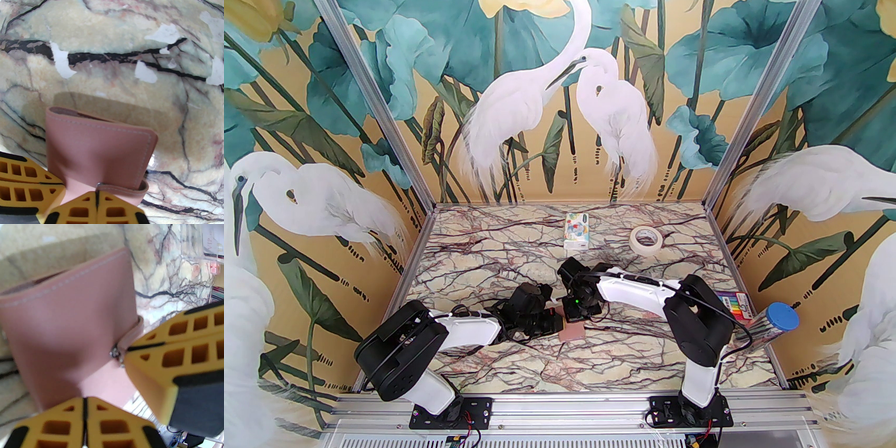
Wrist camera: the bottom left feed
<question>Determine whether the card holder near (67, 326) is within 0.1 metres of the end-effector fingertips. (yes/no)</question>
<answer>yes</answer>
